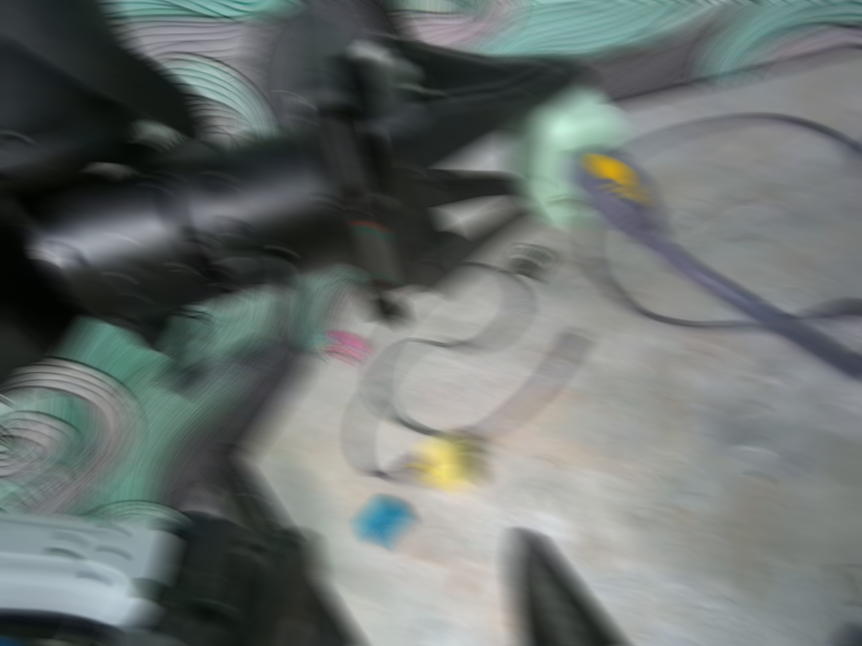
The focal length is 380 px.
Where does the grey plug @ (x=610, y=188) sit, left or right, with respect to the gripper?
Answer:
right
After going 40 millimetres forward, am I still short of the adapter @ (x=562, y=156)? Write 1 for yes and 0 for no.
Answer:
1
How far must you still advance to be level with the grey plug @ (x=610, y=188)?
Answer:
67 millimetres
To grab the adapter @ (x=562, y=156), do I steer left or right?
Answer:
right
